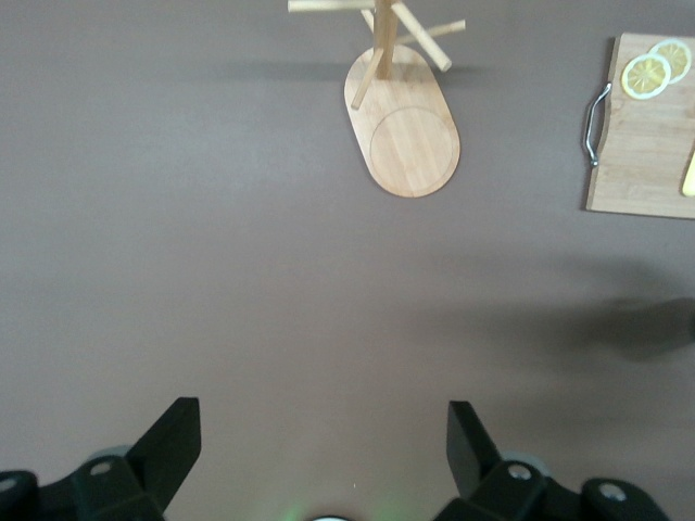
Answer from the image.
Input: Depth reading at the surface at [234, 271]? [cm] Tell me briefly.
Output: Approximately 65.5 centimeters.
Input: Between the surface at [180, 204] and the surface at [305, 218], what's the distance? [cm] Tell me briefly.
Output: Around 19.3 centimeters.
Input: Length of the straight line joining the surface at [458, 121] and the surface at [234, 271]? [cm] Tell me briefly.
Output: About 40.5 centimeters.
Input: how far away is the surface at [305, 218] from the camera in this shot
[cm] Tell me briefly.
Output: Close to 63.8 centimeters.
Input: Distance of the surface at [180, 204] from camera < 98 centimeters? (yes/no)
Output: yes
